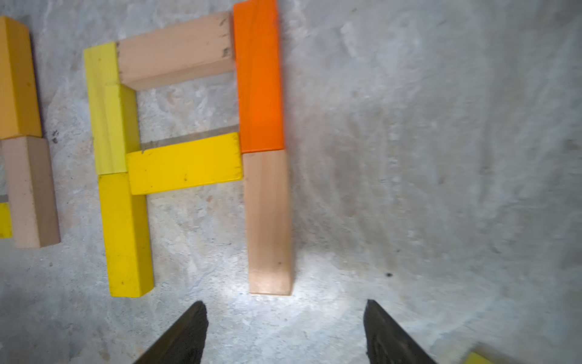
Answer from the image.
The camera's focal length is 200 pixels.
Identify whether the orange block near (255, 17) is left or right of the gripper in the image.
That's left.
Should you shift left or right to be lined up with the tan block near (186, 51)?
Hmm, left.
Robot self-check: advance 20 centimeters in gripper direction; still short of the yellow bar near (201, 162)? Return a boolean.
False
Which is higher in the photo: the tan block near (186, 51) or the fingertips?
The tan block near (186, 51) is higher in the photo.
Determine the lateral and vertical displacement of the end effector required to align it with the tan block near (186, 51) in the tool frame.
You'd move 6.8 centimeters left and 10.7 centimeters up.
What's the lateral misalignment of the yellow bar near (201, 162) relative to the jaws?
That's 5.9 centimeters left.
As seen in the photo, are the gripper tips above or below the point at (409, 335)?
The gripper tips appear above the point at (409, 335) in the photo.
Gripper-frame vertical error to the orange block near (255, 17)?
Shift 12.4 centimeters up.
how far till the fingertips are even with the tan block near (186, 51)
Estimated 10.5 centimeters.
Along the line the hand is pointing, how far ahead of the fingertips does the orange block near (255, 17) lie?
That'd be 10.2 centimeters.
